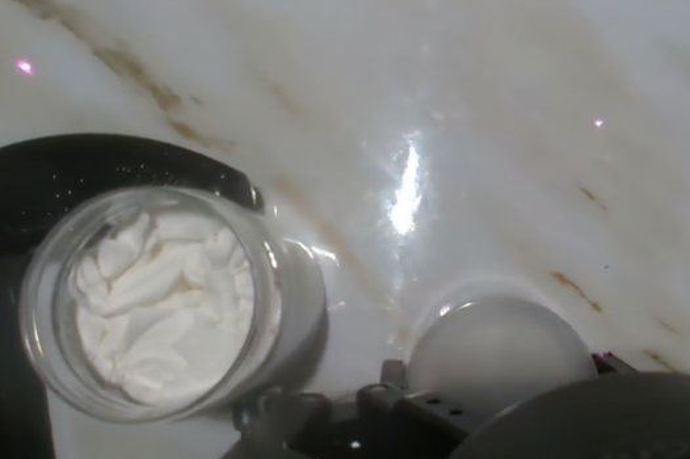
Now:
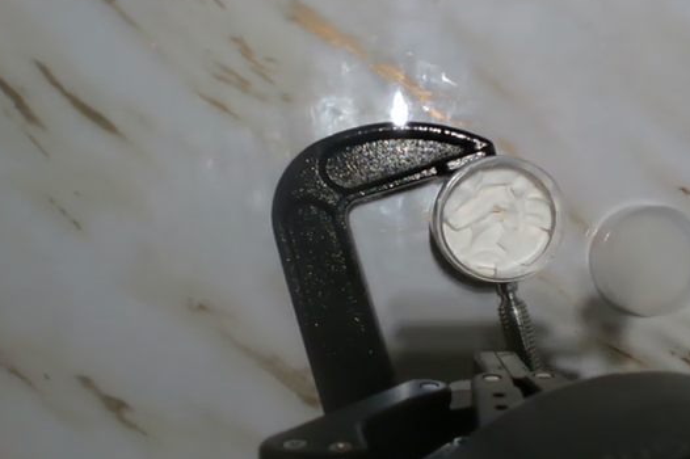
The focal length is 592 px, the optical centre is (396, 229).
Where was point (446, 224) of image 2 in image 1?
[82, 307]
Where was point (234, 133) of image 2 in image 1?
out of view
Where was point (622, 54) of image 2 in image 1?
[474, 60]
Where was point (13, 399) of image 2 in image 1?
out of view
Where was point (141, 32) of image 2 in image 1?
out of view
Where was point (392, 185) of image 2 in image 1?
hidden
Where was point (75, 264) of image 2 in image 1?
out of view
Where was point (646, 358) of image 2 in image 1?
out of view
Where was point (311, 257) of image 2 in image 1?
out of view
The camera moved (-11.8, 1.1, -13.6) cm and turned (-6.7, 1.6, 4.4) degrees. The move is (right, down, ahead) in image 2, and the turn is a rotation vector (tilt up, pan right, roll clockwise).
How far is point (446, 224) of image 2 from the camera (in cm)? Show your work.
Same point in image 1: (82, 307)
Lens distortion: small
Without the rotation = (82, 307) rotated by (6.7, -1.6, -4.4) degrees = (68, 263)
Parallax in x = 68 - 446 = -378 px
Pixels from centre = 68 - 396 = -328 px
Depth = (focal length * move right - pixels from centre * move ahead) / parallax = (592 * (-11.8) - (-328) * (-13.6)) / (-378) = (-6985.6 - 4460.8) / (-378) = -11446.4 / (-378) = 30.3 cm
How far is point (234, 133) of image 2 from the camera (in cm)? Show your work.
Same point in image 1: out of view, so can't triangulate
Estimated depth: about 36.3 cm
